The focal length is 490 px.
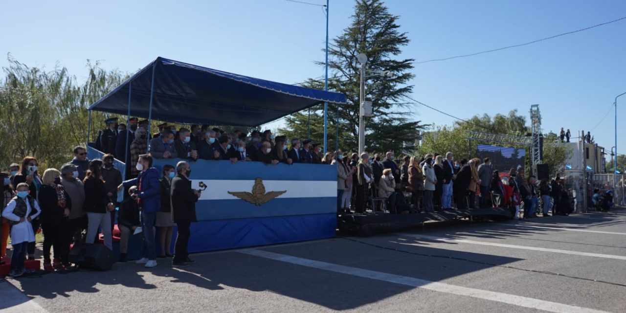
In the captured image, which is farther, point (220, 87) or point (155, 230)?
point (220, 87)

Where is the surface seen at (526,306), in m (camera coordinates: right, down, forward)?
(2.49, 1.75, 5.69)

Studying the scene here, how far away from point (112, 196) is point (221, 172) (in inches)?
85.9

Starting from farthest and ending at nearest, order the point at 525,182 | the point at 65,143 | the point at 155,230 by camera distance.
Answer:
the point at 65,143
the point at 525,182
the point at 155,230

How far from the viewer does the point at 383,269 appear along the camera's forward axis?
7.98 metres

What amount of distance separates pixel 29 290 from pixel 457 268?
6.35 meters

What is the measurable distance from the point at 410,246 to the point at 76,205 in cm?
666

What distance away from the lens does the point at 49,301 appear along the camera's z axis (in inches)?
237

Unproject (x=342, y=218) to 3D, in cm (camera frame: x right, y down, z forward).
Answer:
(75, 159, 1261)

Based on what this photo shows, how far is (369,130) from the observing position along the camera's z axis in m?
37.8

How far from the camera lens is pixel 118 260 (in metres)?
8.87

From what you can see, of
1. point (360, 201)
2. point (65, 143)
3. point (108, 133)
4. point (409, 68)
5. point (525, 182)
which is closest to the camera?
point (108, 133)

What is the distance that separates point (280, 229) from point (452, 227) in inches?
247

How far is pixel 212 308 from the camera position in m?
5.69

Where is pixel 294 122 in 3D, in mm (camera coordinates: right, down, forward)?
(-1092, -1999, 28359)

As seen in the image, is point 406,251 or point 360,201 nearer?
point 406,251

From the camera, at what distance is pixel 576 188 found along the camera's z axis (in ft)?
78.5

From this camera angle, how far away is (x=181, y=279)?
7.33m

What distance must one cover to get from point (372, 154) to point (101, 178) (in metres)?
29.6

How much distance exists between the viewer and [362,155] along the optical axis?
13688 mm

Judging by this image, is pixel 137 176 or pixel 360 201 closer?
pixel 137 176

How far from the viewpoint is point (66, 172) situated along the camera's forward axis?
8367 millimetres

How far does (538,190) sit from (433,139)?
2698cm
